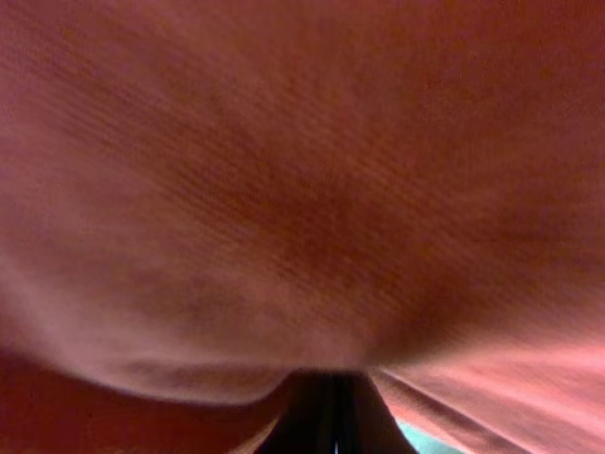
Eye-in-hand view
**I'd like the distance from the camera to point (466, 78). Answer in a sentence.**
Point (466, 78) lies at roughly 55 mm from the camera.

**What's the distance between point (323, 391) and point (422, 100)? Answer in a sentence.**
Measured point to point, point (323, 391) and point (422, 100) are 52 mm apart.

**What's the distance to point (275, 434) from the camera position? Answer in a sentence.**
The distance between the lens and point (275, 434) is 59 mm.

